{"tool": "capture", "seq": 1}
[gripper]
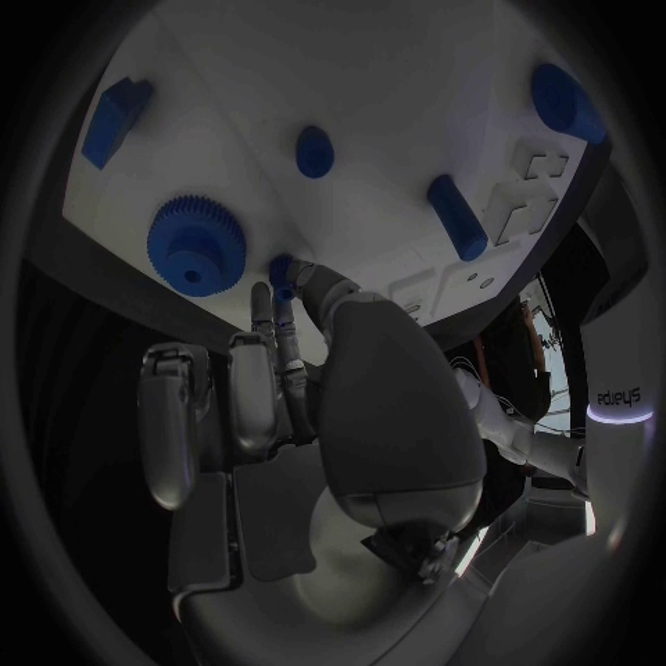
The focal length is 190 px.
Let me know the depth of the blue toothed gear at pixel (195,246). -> 0.078 m
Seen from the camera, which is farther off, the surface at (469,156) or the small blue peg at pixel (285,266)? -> The small blue peg at pixel (285,266)
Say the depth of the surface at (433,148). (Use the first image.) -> 0.064 m
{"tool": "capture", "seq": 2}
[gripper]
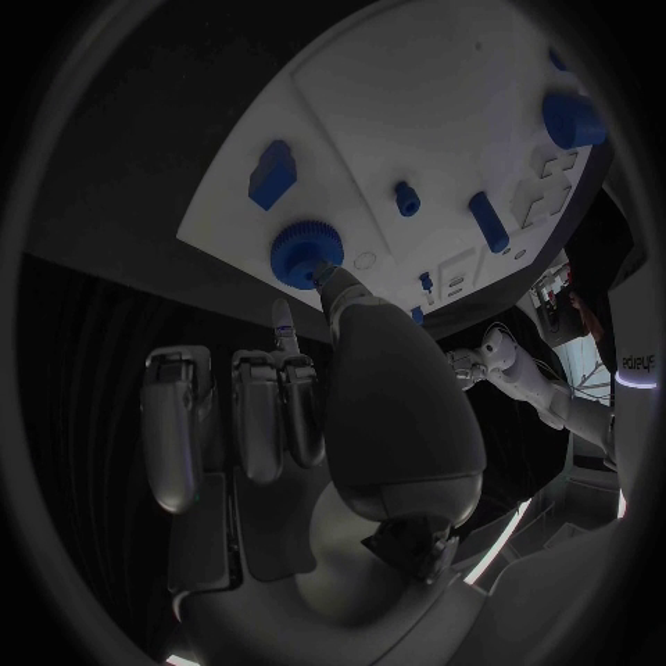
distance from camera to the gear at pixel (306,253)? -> 0.132 m
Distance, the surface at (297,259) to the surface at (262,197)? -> 0.057 m
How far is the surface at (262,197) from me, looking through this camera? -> 0.077 m
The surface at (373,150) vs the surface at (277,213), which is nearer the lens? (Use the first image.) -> The surface at (373,150)
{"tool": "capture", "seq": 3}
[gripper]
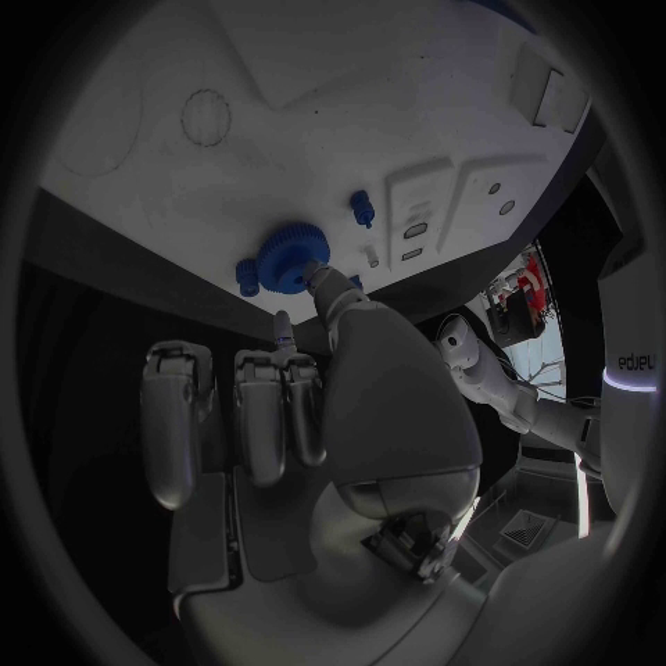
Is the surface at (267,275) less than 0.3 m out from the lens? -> Yes
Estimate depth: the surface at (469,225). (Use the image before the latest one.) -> 0.129 m
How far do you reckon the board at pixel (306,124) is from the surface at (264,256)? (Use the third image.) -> 0.078 m
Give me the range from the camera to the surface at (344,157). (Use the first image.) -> 0.066 m
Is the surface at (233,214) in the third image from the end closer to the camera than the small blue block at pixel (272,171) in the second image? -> No
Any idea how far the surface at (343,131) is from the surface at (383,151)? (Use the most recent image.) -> 0.029 m
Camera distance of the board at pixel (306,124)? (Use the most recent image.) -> 0.069 m
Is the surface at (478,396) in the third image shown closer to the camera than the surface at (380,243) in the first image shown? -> No
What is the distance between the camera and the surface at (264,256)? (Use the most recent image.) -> 0.127 m
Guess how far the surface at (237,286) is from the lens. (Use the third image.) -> 0.165 m
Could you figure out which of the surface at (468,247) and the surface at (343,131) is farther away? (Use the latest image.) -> The surface at (468,247)
